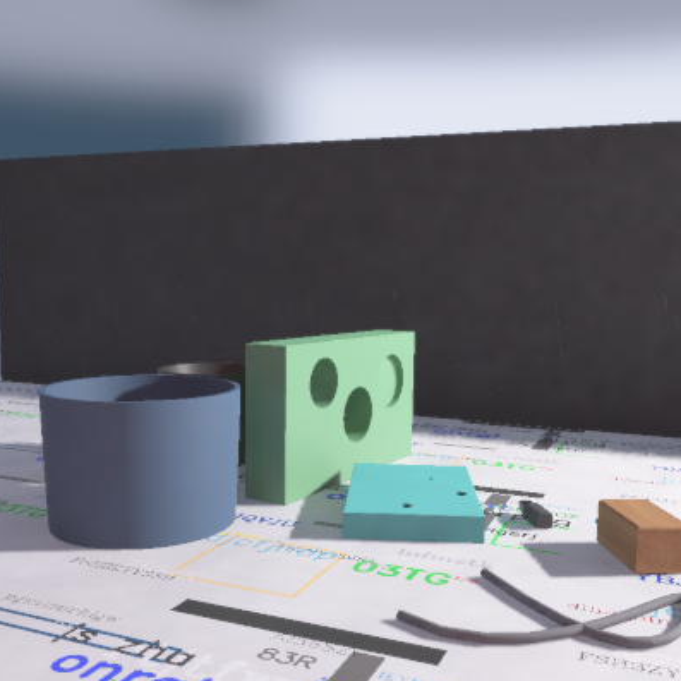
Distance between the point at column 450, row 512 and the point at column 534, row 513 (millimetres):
60
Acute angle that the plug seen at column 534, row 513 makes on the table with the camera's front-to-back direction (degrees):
9
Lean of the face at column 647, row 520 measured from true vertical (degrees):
88
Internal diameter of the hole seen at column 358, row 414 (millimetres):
43
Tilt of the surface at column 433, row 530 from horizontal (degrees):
90
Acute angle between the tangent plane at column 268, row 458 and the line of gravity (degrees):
0
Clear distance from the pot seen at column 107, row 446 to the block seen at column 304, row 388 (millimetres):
16
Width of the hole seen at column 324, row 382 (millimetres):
37
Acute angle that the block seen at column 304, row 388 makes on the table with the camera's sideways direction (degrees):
58
